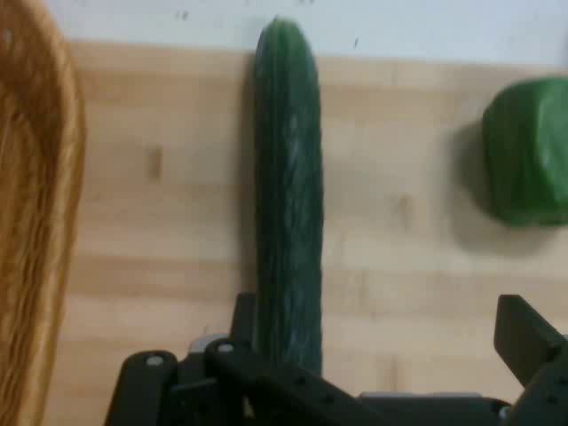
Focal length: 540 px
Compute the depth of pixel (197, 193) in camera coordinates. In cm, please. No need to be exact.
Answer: 32
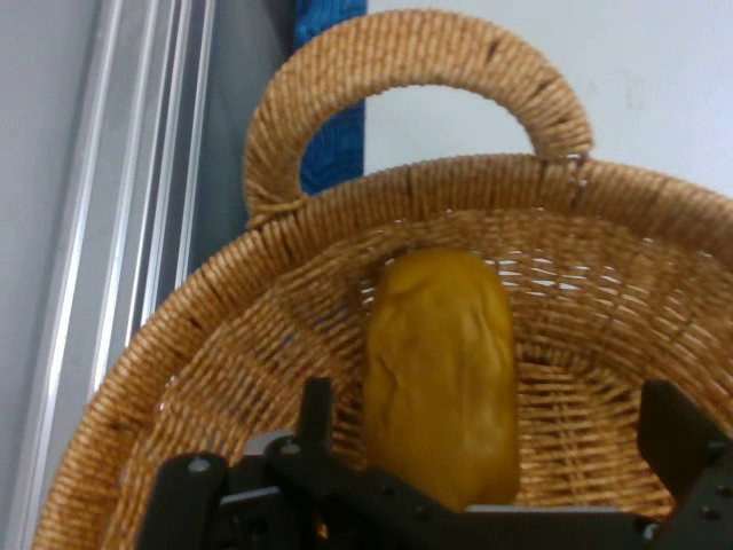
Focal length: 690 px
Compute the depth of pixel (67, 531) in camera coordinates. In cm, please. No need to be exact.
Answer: 21
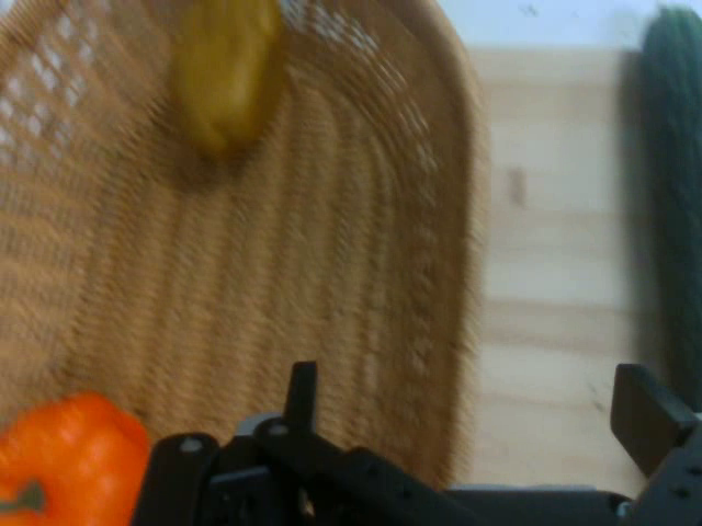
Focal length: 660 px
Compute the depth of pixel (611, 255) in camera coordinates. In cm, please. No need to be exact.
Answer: 34
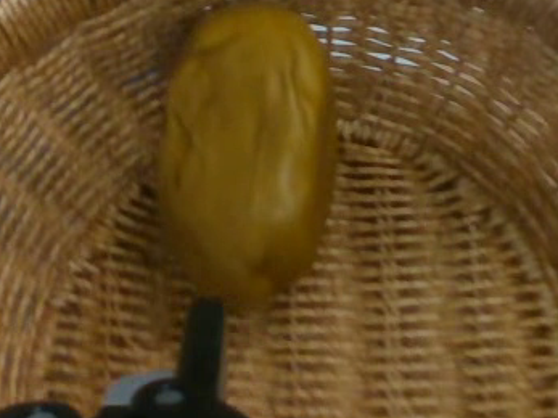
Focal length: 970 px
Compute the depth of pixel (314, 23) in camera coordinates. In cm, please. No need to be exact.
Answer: 30
